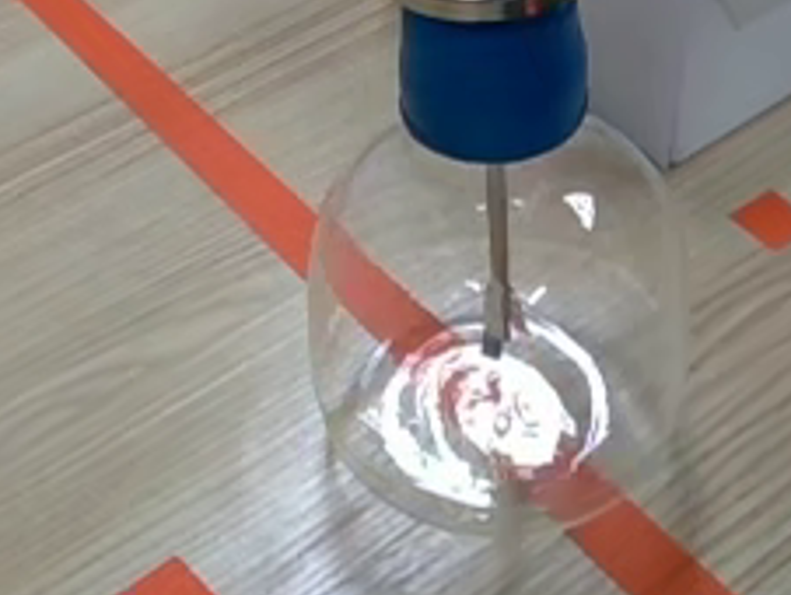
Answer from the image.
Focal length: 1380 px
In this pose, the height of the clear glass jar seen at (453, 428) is 10 centimetres.
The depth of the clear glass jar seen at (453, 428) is 31 centimetres.
